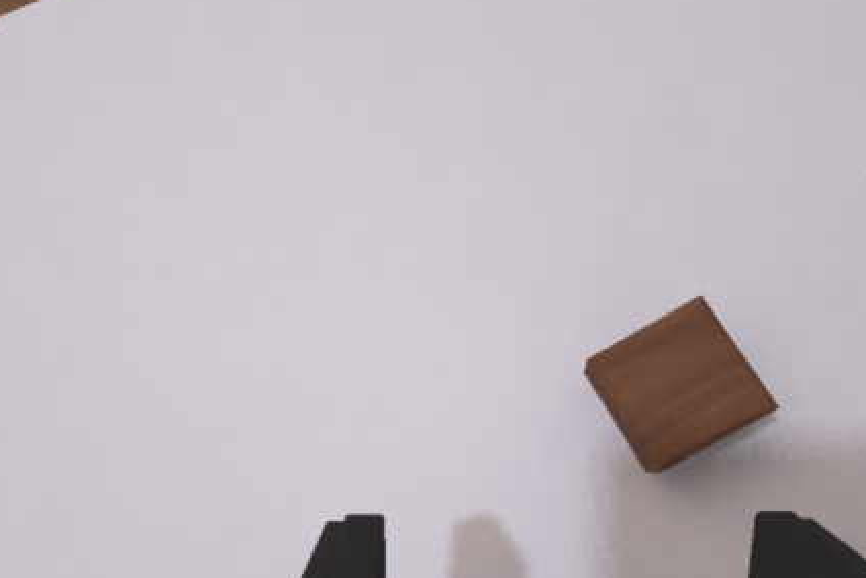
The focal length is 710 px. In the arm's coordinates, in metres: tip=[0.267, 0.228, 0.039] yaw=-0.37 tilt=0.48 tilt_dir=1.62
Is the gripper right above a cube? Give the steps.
Cube: at (679, 387)
Going straight down, the gripper lands at: (565, 527)
Gap right in the image ≈ 0.024 m
Gap up in the image ≈ 0.030 m
Image right, in the arm's axes = (cos(yaw), sin(yaw)) = (cos(-0.37), sin(-0.37)) = (0.932, -0.362)
Image up, in the arm's axes = (-sin(yaw), cos(yaw)) = (0.362, 0.932)
Move = gap right * image right + gap up * image up = 0.024 * (0.932, -0.362) + 0.030 * (0.362, 0.932) = (0.033, 0.019) m
Target = tip + move = (0.267, 0.228) + (0.033, 0.019) = (0.300, 0.247) m
Distance to move = sqrt(0.033^2 + 0.019^2) = 0.038 m
Lined up (within 0.02 m)? 0.038 >= 0.02, so no
